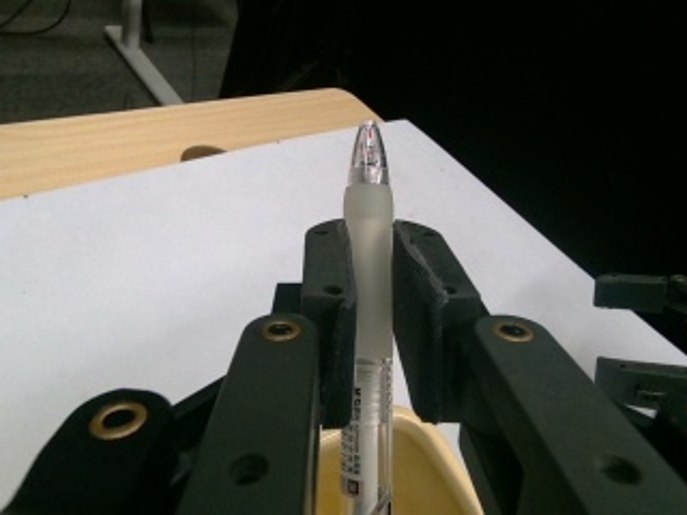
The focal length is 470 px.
Camera-to-pixel [432, 249] range?
Answer:
Around 96 millimetres.
Give a pixel on a frosted grip, and its distance along the optical axis in millimetres.
Answer:
[370, 243], 107 millimetres
